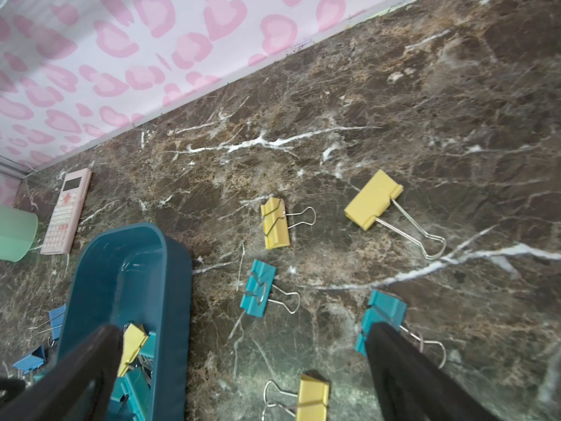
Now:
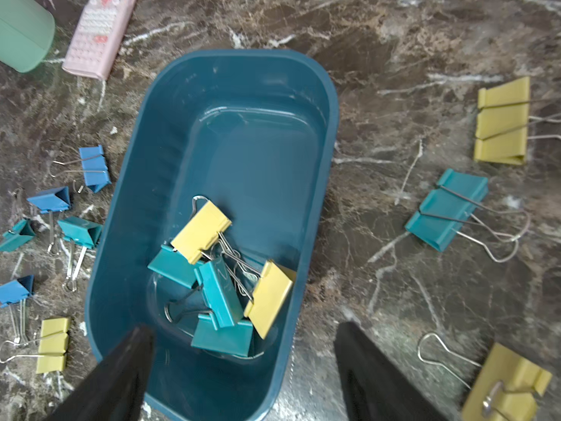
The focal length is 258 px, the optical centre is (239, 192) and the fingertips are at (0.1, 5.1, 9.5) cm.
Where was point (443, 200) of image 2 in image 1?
[253, 282]
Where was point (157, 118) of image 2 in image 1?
[88, 277]
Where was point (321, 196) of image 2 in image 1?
[179, 305]
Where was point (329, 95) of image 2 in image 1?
[162, 243]
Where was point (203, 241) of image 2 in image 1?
[128, 357]
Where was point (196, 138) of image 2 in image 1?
[123, 280]
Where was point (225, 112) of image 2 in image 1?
[141, 254]
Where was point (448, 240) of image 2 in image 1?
[260, 308]
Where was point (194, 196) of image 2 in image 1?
[124, 324]
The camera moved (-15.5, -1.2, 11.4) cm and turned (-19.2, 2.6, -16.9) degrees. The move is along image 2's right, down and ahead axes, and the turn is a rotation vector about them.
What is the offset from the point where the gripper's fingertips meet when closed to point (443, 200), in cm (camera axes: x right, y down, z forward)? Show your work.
Same point in image 1: (253, 282)
Lens distortion: small
Corrected for the turn = (253, 282) rotated by (19.2, -2.6, 16.9) degrees = (228, 192)
Shift in x = 228 - 443 = -215 px
Pixels from centre = 228 - 239 = -11 px
Depth = (focal length · move right - pixels from centre · move ahead) / shift = (258 · (-15.5) - (-11) · 11.4) / (-215) = (-3999 - (-125.4)) / (-215) = -3873.6 / (-215) = 18.0 cm
Right of the camera = (x - centre x) · depth / focal length = (443 - 239) · 18.0 / 258 = 14.2 cm
Down from the camera = (y - centre y) · depth / focal length = (200 - 192) · 18.0 / 258 = 0.6 cm
From the fingertips = (right, down, depth) - fingertips = (14.2, 0.6, 18.0) - (0.1, 5.1, 9.5) = (14.1, -4.5, 8.5) cm
Between the fingers? no
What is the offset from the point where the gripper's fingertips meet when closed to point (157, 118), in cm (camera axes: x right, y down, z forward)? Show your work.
Same point in image 1: (88, 277)
Lens distortion: small
Corrected for the turn = (88, 277) rotated by (19.2, -2.6, 16.9) degrees = (70, 141)
Shift in x = 70 - 157 = -87 px
Pixels from centre = 70 - 239 = -169 px
Depth = (focal length · move right - pixels from centre · move ahead) / shift = (258 · (-15.5) - (-169) · 11.4) / (-87) = (-3999 - (-1926.6)) / (-87) = -2072.4 / (-87) = 23.8 cm
Right of the camera ≈ -7.6 cm
Down from the camera ≈ -6.4 cm
From the fingertips = (right, down, depth) - fingertips = (-7.6, -6.4, 23.8) - (0.1, 5.1, 9.5) = (-7.7, -11.5, 14.3) cm
Between the fingers? no
